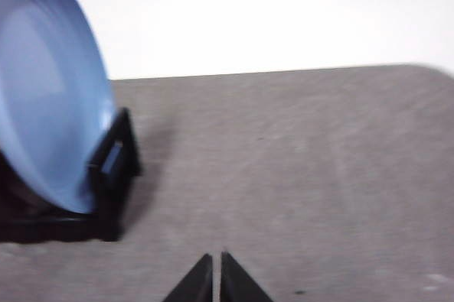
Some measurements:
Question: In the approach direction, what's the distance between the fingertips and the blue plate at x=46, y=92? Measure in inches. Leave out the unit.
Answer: 8.0

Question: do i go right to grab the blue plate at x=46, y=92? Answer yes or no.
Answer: no

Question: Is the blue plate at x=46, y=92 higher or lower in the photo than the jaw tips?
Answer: higher

